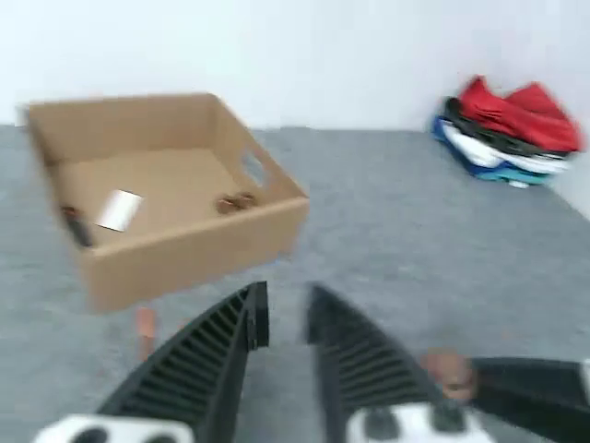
Input: Estimate the camera-relative 3D coordinates of the white label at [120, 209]. Units: mm. Axes: x right, y down, z forward.
Output: (-161, -10, 387)
